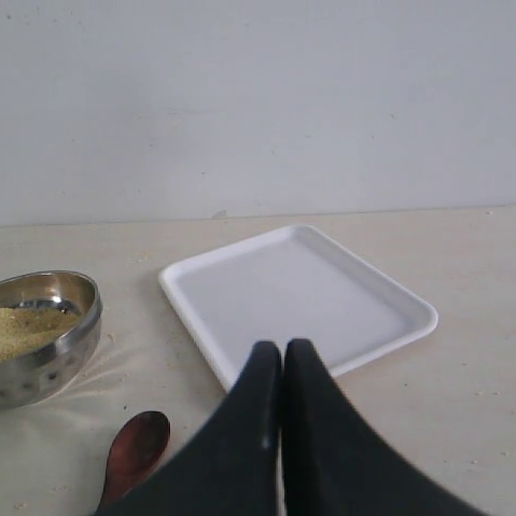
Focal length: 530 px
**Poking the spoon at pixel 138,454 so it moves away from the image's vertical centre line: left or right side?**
Right.

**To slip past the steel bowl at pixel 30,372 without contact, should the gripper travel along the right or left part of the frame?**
Right.

